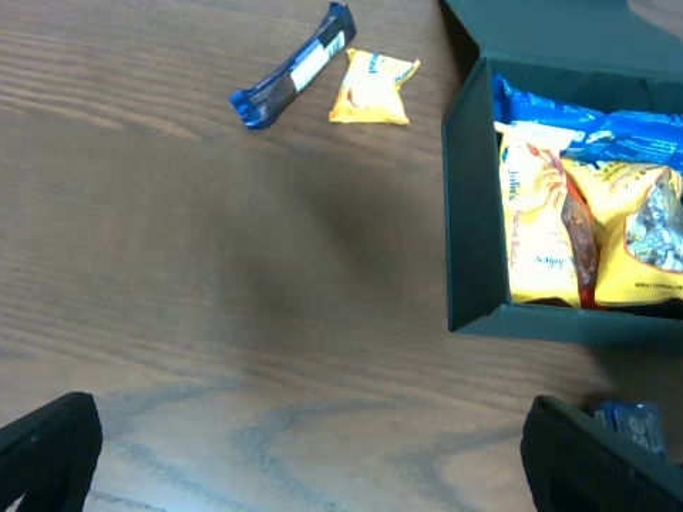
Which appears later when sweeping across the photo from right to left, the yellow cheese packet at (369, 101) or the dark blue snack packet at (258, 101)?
the dark blue snack packet

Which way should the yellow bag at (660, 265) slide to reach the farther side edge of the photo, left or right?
left

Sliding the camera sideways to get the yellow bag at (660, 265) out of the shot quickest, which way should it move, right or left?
left

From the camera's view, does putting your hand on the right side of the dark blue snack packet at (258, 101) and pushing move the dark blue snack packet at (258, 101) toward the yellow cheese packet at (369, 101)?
no

